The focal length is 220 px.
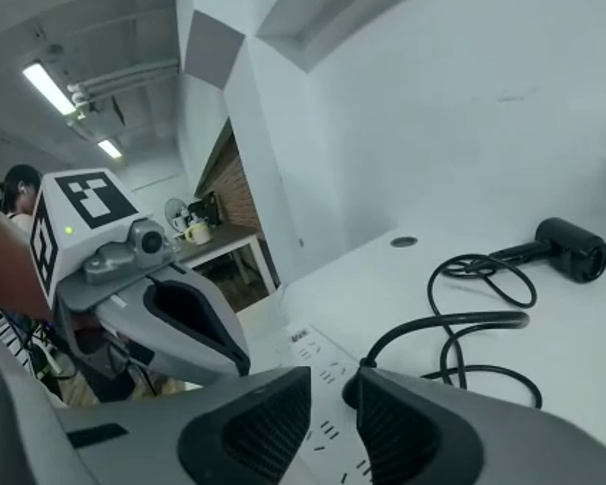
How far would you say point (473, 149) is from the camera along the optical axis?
1.106ft

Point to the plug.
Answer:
(351, 394)

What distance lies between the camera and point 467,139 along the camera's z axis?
341mm

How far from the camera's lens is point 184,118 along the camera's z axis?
2668 mm

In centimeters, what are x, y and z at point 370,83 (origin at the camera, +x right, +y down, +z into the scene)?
(16.1, -42.4, 48.9)

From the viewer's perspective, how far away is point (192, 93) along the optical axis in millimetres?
1847

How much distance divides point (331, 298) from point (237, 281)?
263.8cm

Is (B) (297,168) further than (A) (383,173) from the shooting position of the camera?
Yes

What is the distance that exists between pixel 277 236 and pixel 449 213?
2.308 ft

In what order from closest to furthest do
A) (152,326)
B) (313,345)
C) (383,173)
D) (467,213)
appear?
1. (152,326)
2. (313,345)
3. (467,213)
4. (383,173)

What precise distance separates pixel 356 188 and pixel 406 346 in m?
0.561

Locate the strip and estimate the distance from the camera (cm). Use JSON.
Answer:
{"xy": [318, 358], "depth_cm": 20.8}

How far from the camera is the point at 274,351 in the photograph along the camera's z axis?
0.239 metres

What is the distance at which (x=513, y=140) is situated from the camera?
0.263m

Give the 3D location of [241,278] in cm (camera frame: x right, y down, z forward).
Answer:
(-82.8, 46.8, 286.5)

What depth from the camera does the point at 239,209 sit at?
230.1cm

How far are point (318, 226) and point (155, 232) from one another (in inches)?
25.36

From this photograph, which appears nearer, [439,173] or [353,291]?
[353,291]

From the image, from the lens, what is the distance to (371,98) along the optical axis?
0.503 m
